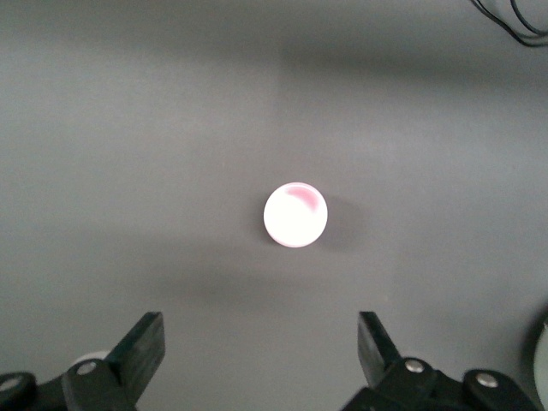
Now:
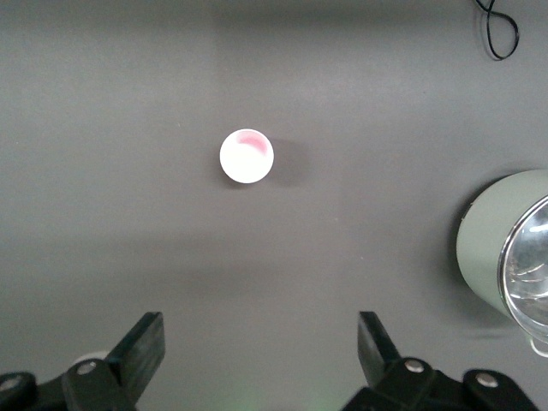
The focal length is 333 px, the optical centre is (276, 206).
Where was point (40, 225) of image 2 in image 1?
[59, 248]
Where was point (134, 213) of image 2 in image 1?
[159, 252]
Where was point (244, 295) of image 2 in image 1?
[264, 366]
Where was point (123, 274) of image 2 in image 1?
[135, 317]
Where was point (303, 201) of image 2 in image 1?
[350, 270]
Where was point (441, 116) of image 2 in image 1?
[531, 197]
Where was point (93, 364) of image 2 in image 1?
on the gripper
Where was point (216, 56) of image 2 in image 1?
[277, 96]
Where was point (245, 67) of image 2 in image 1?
[307, 111]
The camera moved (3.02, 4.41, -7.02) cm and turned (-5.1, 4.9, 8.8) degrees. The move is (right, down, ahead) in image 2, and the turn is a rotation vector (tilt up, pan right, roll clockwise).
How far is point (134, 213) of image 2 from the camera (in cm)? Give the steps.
In image 1: (159, 252)
Lens distortion: small
Without the rotation = (159, 252) rotated by (5.1, -4.9, -8.8) degrees = (134, 243)
Shift in y = 243 - 213 = 30 px
Pixels from centre = 243 - 206 = 37 px
Depth = (focal length * move down - pixels from centre * move ahead) / shift = (333 * 4.41 - 37 * (-7.02)) / 30 = (1468.53 - (-259.74)) / 30 = 1728.27 / 30 = 57.6 cm
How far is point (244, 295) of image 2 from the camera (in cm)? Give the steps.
In image 1: (264, 366)
Lens distortion: small
Without the rotation = (264, 366) rotated by (5.1, -4.9, -8.8) degrees = (258, 334)
Shift in y = 334 - 295 = 39 px
Pixels from centre = 334 - 206 = 128 px
Depth = (focal length * move down - pixels from centre * move ahead) / shift = (333 * 4.41 - 128 * (-7.02)) / 39 = (1468.53 - (-898.56)) / 39 = 2367.09 / 39 = 60.7 cm
